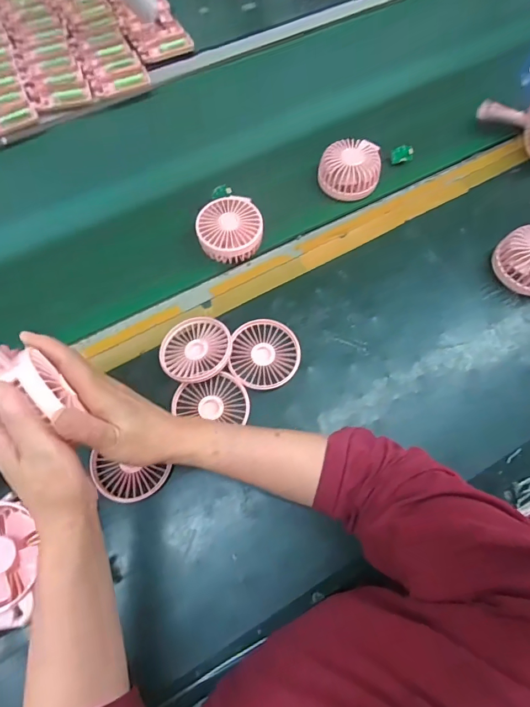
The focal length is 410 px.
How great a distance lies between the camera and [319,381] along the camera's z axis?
50.1cm

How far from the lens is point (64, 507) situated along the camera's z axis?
0.294 metres

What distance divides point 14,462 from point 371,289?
441mm

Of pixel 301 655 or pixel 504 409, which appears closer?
pixel 301 655

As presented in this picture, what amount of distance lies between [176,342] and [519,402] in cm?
42.0

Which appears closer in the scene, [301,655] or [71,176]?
[301,655]

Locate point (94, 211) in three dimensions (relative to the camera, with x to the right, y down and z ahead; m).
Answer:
(-0.311, -0.258, 0.738)

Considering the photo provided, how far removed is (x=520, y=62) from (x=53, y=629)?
0.867 metres

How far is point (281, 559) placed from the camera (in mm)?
425

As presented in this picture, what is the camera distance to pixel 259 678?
0.291 metres

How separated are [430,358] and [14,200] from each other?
72.2 centimetres

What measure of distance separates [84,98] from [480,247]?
2.230ft

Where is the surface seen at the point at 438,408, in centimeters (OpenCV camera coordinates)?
(20.8, 6.6, 48.9)

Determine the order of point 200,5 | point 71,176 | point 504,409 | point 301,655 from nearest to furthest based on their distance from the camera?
point 301,655 → point 504,409 → point 71,176 → point 200,5

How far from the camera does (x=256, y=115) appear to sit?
657 mm

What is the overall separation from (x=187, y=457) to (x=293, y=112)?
0.560 metres

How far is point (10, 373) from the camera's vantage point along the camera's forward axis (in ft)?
1.000

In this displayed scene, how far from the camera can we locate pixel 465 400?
1.606ft

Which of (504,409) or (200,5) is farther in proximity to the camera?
(200,5)

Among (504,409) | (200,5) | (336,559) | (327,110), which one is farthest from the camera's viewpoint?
(200,5)

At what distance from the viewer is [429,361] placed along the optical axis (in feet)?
1.662

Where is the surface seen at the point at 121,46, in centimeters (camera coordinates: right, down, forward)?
(-25.8, -55.3, 73.1)

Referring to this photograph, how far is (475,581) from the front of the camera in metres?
0.237
